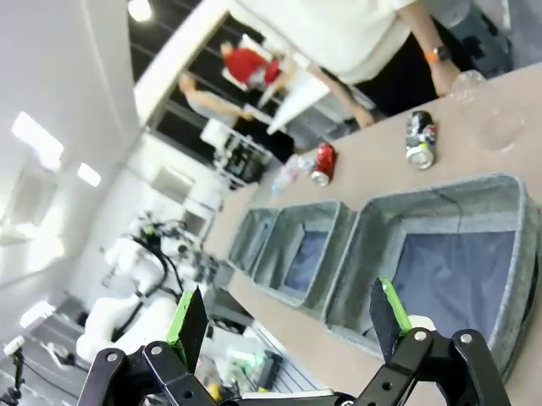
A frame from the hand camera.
Guess how far pixel (x=80, y=22) is from the lens. Round it. Write numbers in words.
Answer:
six feet
Tell me the distance from the viewpoint to pixel (x=245, y=258). Round it. Write numbers in words.
Answer:
four feet
Estimate the distance from the camera to pixel (x=66, y=326). Round it. Write numbers in words.
Answer:
thirteen feet
Find the distance between pixel (x=120, y=182) and pixel (x=166, y=188). Round it. Write numbers in words.
Answer:
three feet
Tell me the distance between the camera and pixel (x=120, y=182). Round it. Write numbers in words.
Answer:
nineteen feet
